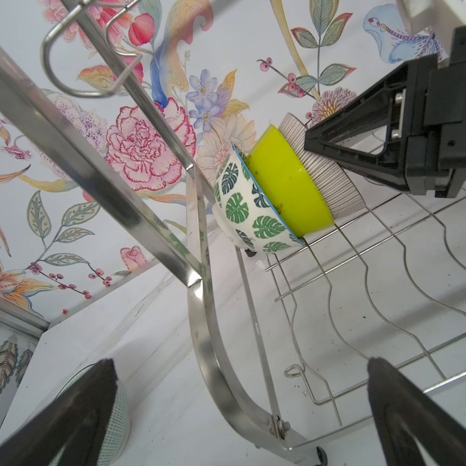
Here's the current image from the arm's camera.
sideways move needed to align with the dish rack at (410, 331)? Give it in centimetres. Answer in JSON. Count left as positive. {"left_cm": -14.6}
sideways move needed to align with the lime green bowl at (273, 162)? Give it in centimetres. Answer in JSON. Use signs: + is left. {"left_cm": -2.9}
vertical gripper-frame offset to the lime green bowl? Give it in centimetres. Answer in JSON. Positive means up. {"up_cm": 3.4}
How far ahead of the fingertips, in the direction they point, is the dish rack at (410, 331)? Give it in centimetres. Answer in JSON. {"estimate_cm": 10.0}
37 cm forward along the gripper axis — would that still leave it short of the lime green bowl? Answer in JSON. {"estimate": false}
